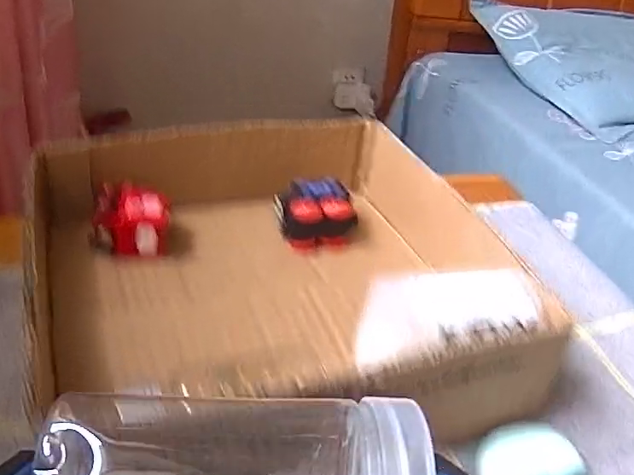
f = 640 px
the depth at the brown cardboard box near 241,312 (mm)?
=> 367 mm
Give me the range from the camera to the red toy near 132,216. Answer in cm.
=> 39 cm
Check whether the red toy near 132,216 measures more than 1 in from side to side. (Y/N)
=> Y
